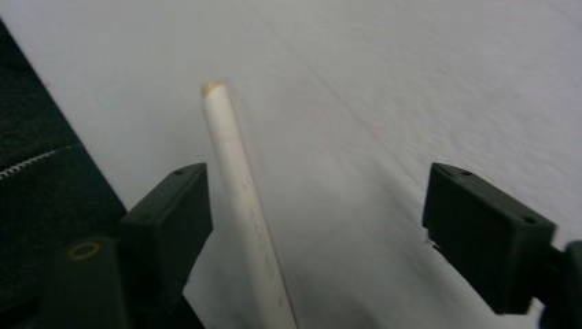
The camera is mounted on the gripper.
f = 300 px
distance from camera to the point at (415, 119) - 126 millimetres
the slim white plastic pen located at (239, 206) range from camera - 135 millimetres
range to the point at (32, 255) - 155 millimetres
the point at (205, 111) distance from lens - 145 millimetres
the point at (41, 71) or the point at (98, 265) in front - the point at (98, 265)
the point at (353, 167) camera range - 127 millimetres
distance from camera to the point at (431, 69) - 128 millimetres
